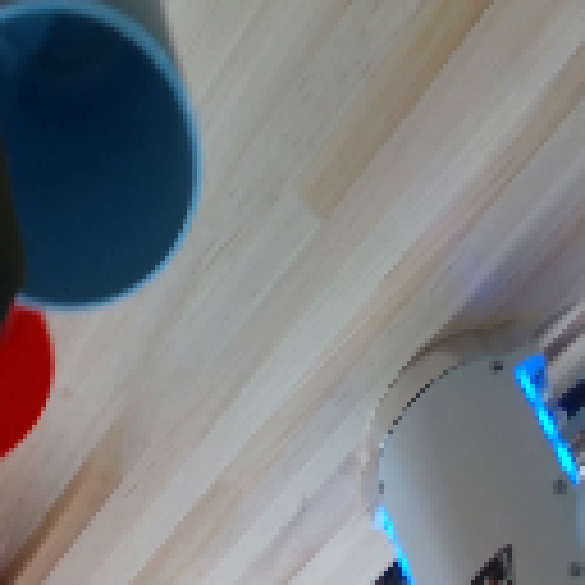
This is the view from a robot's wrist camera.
Seen from the camera, the surface at [61, 345] lies at a depth of 33.1 centimetres.
Of the surface at [162, 523] and the surface at [75, 294], the one farther from the camera is the surface at [162, 523].
The picture puts the surface at [436, 290] at a depth of 41.8 centimetres.
The range from the camera to the surface at [331, 290] is 38.2 centimetres.
Taking depth into account, the surface at [331, 290] and the surface at [162, 523] are 19.8 centimetres apart.
The camera sees the surface at [317, 198] at a depth of 33.9 centimetres.
The surface at [482, 450] has a depth from the camera of 42.7 centimetres.
The surface at [317, 198] and the surface at [482, 450] sit about 20.3 centimetres from each other.
